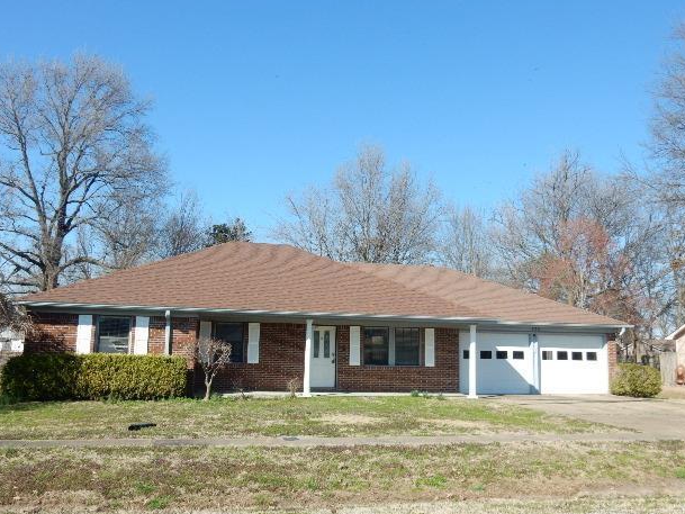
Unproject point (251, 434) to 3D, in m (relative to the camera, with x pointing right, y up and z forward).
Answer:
(-1.60, -3.11, 11.10)

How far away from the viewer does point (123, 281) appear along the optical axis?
19361 mm

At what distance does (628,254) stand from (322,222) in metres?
20.2

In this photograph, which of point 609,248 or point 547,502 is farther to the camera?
point 609,248

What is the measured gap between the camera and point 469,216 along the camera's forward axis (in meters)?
48.0

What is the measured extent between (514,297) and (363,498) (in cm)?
1841

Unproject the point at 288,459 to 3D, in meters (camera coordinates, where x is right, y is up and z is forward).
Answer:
(-0.78, -2.92, 9.13)

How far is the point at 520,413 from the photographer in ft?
51.1

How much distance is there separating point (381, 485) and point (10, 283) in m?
28.7

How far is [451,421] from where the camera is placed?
13696 millimetres

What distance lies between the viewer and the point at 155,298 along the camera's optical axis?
18412mm

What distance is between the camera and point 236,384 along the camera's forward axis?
19550mm

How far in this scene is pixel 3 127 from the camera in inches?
1358

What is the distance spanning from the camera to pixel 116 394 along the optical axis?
1675 cm

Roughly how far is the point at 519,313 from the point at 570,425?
379 inches

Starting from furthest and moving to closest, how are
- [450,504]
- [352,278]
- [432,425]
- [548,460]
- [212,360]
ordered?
[352,278]
[212,360]
[432,425]
[548,460]
[450,504]

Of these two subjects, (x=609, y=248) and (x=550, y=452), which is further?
(x=609, y=248)

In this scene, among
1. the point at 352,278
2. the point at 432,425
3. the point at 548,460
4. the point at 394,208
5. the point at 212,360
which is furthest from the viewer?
the point at 394,208

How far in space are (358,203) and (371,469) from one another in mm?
33084

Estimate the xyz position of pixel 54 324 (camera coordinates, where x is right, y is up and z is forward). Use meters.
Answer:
(-8.19, -1.92, 18.00)

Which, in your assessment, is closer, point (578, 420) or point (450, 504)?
point (450, 504)

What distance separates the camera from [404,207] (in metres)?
41.2

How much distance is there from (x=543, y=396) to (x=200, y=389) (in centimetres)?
1132
